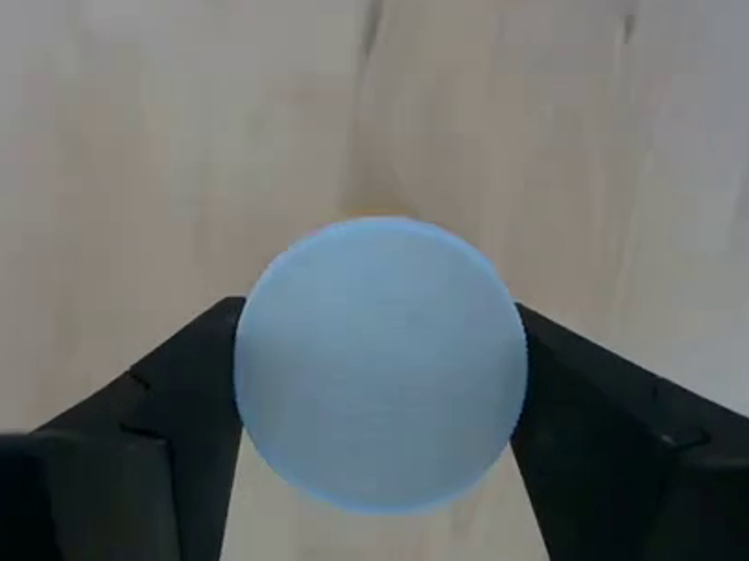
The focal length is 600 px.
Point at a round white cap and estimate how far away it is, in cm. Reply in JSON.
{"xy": [380, 362], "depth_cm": 8.8}
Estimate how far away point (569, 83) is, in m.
0.21
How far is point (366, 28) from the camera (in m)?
0.20
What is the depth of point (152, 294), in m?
0.21
